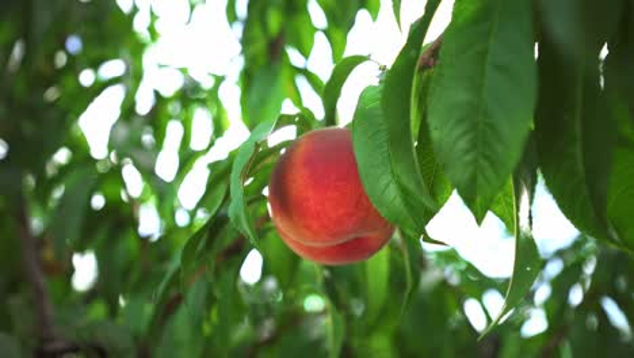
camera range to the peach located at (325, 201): 68 centimetres
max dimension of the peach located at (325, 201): 7 centimetres
